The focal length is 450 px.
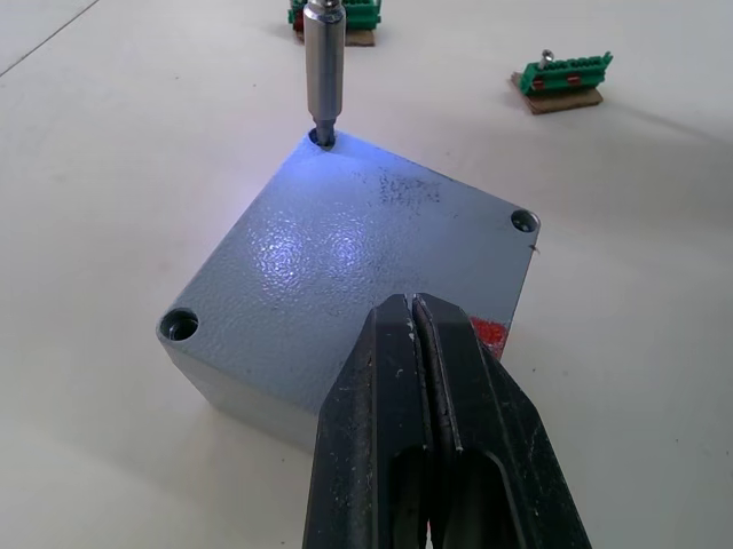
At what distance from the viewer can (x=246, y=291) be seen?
4.10 inches

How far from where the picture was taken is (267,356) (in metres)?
0.097

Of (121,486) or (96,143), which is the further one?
(96,143)

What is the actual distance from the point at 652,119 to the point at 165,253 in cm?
26.0

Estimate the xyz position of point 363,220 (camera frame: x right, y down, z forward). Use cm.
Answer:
(-0.1, -1.4, 11.9)

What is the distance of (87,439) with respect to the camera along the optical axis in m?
0.134

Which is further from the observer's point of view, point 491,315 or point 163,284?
point 163,284

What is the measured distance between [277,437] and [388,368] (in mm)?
86

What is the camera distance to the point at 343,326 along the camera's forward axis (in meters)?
0.103

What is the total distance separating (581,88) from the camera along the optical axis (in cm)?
24.2

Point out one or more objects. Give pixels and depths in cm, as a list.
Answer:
- square metal lid [343,286]: 10.8 cm

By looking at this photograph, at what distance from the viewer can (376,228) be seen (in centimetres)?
11.8

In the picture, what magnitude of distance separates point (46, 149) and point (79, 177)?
23 mm

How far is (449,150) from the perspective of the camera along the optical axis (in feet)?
0.704

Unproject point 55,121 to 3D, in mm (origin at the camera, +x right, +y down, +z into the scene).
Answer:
(-137, -66, 195)

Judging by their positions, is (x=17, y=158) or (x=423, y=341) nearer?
(x=423, y=341)

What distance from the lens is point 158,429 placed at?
13.8cm

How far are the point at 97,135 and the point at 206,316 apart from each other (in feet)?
0.468
